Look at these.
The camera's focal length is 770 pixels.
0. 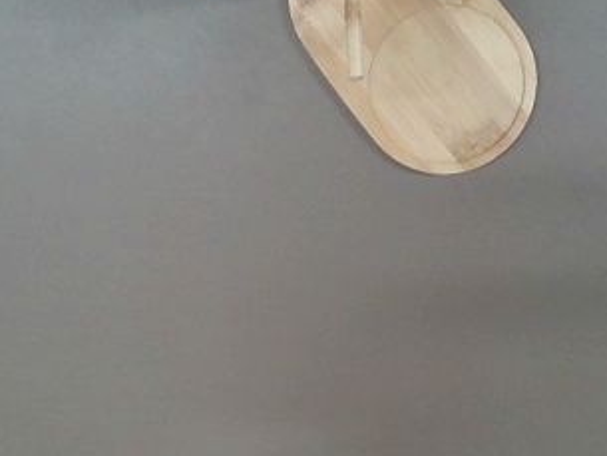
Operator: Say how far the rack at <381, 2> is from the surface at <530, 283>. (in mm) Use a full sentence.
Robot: The vector from the rack at <381, 2> to the surface at <530, 283> has a length of 254 mm.
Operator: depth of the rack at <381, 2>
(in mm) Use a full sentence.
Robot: The z-distance from the camera to the rack at <381, 2> is 584 mm.
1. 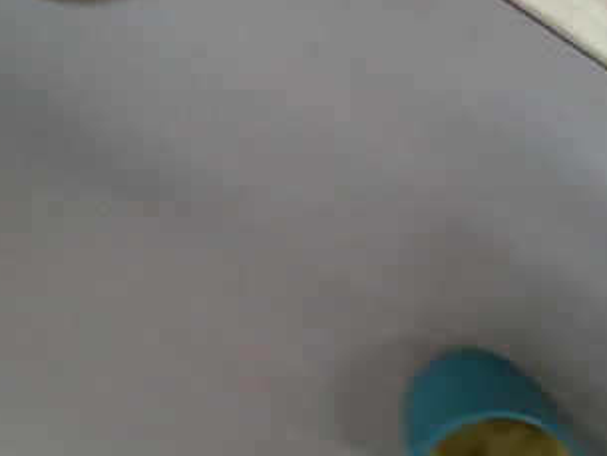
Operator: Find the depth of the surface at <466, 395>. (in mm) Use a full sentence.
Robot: Measured from the camera, the surface at <466, 395> is 374 mm away.
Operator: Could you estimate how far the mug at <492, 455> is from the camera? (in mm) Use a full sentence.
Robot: Measured from the camera, the mug at <492, 455> is 433 mm away.
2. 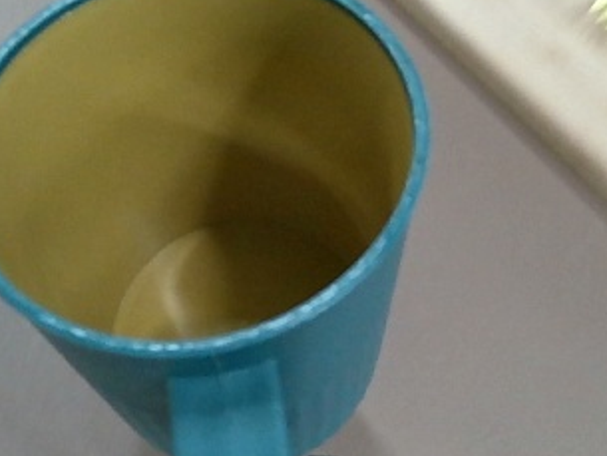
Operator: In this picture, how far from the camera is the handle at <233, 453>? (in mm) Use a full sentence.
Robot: The z-distance from the camera to the handle at <233, 453> is 116 mm.
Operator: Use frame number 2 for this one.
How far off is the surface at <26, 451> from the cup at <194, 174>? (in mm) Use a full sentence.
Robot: Taking depth into account, the cup at <194, 174> and the surface at <26, 451> are 111 mm apart.
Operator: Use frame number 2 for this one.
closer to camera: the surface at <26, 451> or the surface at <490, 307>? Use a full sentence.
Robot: Comparing the surface at <26, 451> and the surface at <490, 307>, the smaller distance from the camera belongs to the surface at <26, 451>.
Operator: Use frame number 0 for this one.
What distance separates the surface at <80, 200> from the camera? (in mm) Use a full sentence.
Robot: The depth of the surface at <80, 200> is 629 mm.
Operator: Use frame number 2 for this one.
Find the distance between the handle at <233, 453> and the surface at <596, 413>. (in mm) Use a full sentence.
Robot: The direct distance between the handle at <233, 453> and the surface at <596, 413> works out to 194 mm.
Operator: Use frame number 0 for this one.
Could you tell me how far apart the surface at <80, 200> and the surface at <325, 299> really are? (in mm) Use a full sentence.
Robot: The straight-line distance between the surface at <80, 200> and the surface at <325, 299> is 215 mm.
